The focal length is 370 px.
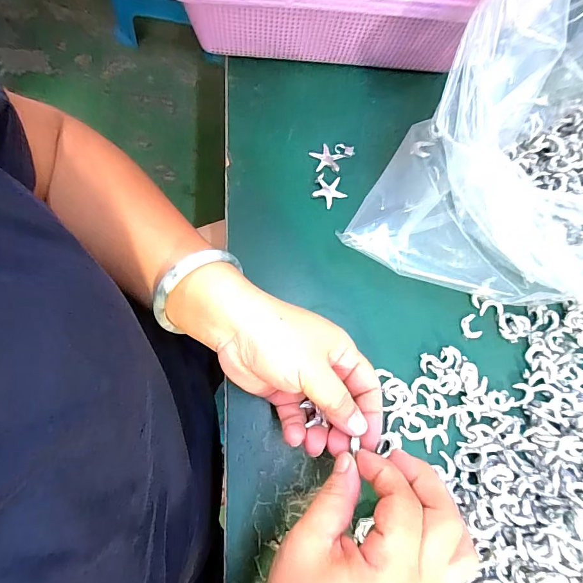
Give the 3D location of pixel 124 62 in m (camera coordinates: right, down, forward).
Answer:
(-0.537, -0.724, 1.173)

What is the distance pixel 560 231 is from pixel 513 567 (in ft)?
0.826

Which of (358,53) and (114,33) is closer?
(358,53)

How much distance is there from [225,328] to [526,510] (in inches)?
9.36

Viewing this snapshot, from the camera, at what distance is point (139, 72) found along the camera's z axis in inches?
46.48

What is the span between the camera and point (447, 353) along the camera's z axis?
0.299m

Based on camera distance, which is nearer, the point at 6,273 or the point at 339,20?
the point at 6,273

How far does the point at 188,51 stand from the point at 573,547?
137.3 centimetres

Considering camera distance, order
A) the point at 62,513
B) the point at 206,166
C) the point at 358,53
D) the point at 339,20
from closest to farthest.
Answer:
the point at 62,513 < the point at 339,20 < the point at 358,53 < the point at 206,166

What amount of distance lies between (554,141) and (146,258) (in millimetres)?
344

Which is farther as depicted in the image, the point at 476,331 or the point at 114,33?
the point at 114,33

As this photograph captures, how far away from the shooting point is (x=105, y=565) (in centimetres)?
14.7

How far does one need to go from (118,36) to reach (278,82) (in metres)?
1.167

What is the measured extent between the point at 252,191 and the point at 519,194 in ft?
0.690

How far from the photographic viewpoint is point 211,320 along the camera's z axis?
0.753ft

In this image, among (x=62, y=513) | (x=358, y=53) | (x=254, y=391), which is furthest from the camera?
(x=358, y=53)

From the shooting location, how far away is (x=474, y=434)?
0.285 meters

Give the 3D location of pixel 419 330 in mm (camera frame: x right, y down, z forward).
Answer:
(101, 33, 307)

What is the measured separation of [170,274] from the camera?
22.5 centimetres

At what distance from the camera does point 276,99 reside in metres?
0.350

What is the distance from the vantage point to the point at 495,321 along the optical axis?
31.5 cm

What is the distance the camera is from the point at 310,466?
0.268m

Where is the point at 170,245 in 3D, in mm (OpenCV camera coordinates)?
(-82, -30, 243)
